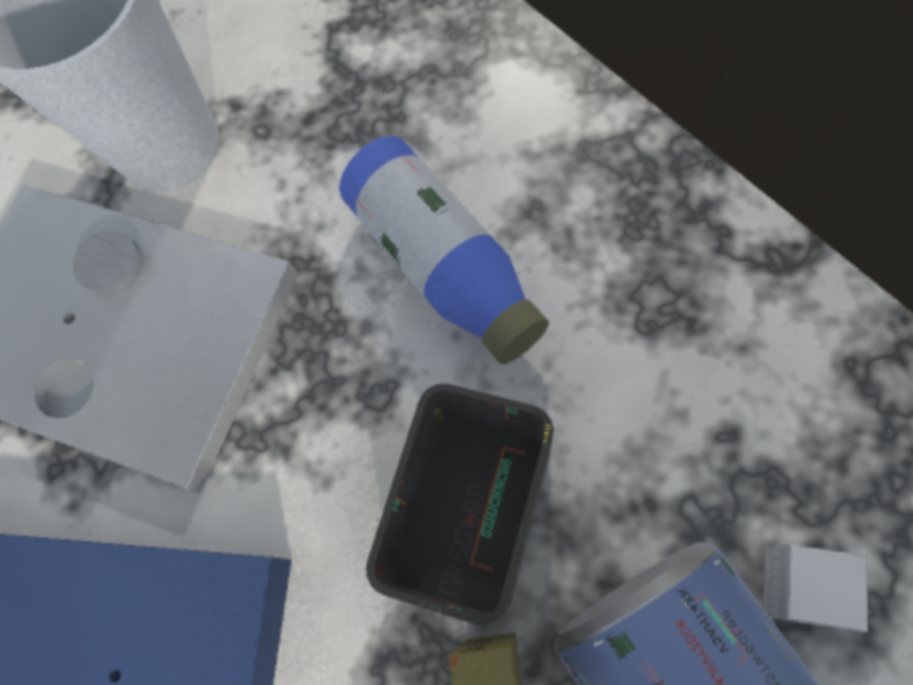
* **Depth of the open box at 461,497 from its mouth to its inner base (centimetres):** 4.5
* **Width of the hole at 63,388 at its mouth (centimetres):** 3.2
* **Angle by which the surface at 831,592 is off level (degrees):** 0
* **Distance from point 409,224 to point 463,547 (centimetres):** 15.1
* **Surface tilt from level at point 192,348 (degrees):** 0
